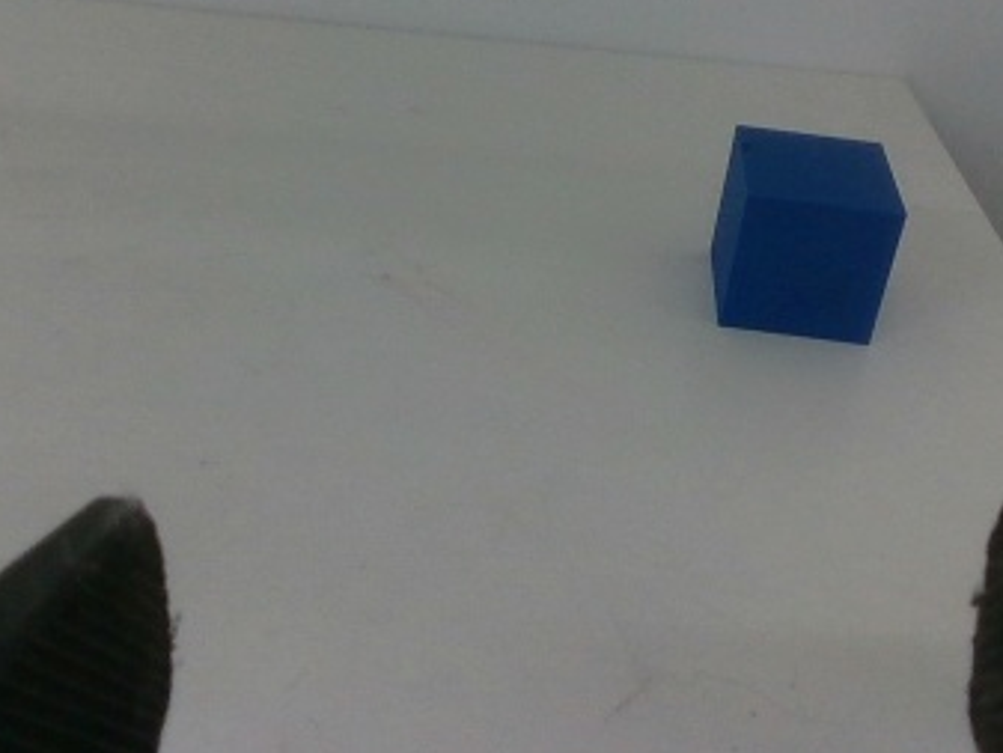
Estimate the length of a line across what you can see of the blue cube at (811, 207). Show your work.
Real size ≈ 6.9 cm
Opposite edges: (794, 335), (821, 137)
Size in the image = √((821 - 794)² + (335 - 137)²) = 200 px
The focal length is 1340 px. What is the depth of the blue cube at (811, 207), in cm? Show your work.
Depth = focal length · real size / size in the image = 1340 · 6.9 / 200 = 46.2 cm
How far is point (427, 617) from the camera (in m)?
0.33
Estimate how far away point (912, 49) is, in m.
0.67
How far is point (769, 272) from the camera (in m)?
0.44
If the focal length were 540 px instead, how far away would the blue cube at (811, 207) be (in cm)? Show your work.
Depth = focal length · real size / size in the image = 540 · 6.9 / 200 = 18.6 cm
